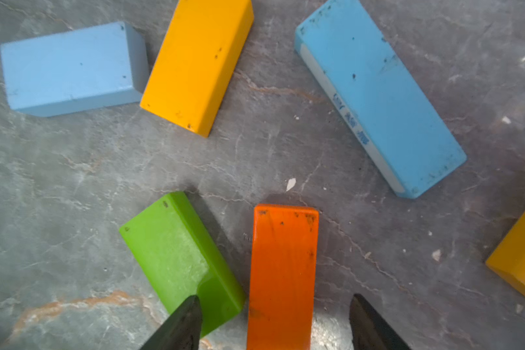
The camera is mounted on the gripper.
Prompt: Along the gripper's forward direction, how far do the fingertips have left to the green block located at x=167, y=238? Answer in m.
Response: approx. 0.017 m

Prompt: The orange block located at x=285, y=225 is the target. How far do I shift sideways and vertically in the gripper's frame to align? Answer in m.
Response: right 0.003 m, up 0.030 m

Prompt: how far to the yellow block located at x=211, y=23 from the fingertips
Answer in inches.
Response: approx. 4.8 in

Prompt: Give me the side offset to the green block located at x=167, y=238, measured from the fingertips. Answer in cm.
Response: left 5.1 cm

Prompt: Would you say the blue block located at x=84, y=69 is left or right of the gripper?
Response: left

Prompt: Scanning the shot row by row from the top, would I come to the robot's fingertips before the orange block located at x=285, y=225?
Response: no

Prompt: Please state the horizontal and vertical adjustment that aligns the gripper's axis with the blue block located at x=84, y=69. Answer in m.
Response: left 0.088 m, up 0.088 m

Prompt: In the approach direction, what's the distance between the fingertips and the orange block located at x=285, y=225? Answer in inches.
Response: approx. 0.7 in

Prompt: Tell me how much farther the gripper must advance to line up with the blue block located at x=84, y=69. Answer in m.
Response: approx. 0.048 m

